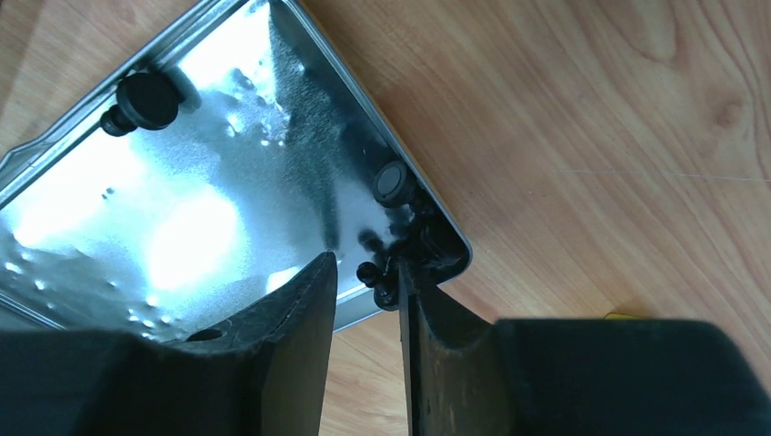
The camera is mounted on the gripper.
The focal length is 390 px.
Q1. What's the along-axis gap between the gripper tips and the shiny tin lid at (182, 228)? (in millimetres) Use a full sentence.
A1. Projected onto the approach axis, the distance from the fingertips to the shiny tin lid at (182, 228) comes to 9 millimeters.

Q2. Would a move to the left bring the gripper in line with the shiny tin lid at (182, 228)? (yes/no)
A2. Yes

